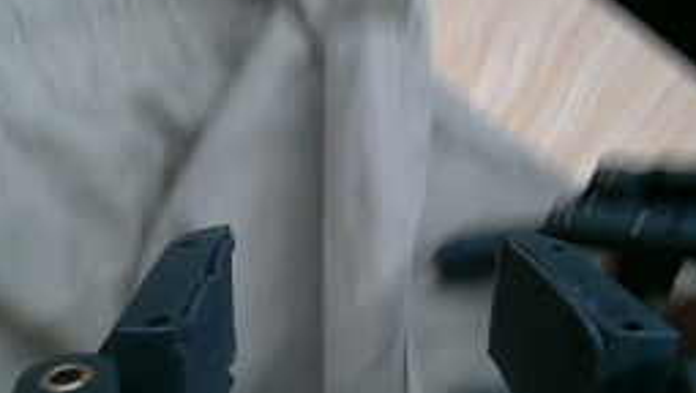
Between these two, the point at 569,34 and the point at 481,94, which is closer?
the point at 481,94

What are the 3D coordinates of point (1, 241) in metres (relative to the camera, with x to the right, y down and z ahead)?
(-0.104, 0.013, 0.170)

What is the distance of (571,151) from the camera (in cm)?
32.0

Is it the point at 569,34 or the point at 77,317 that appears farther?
the point at 569,34

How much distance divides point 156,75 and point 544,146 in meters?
0.19

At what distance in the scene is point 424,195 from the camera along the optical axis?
251 mm

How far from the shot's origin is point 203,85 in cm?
24.1

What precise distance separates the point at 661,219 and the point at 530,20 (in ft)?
0.72

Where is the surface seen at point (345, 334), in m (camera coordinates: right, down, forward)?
(-0.001, 0.041, 0.174)

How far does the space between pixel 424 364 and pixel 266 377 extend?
60mm

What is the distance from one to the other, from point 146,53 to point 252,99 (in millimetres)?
50

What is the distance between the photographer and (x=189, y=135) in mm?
225

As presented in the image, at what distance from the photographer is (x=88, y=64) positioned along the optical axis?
8.78 inches

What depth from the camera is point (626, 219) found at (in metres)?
0.20

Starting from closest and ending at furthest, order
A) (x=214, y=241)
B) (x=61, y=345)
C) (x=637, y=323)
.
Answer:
1. (x=637, y=323)
2. (x=214, y=241)
3. (x=61, y=345)

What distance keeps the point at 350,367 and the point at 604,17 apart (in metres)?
0.36

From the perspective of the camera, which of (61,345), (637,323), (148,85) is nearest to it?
(637,323)

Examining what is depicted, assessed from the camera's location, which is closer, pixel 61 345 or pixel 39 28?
pixel 61 345

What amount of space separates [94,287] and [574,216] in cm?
16.0

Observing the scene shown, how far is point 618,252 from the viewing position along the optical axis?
0.20m

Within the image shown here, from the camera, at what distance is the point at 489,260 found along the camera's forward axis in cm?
21.6

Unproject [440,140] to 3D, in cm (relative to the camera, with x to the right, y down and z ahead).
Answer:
(4.2, -2.5, 28.1)

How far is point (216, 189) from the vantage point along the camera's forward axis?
0.20 meters
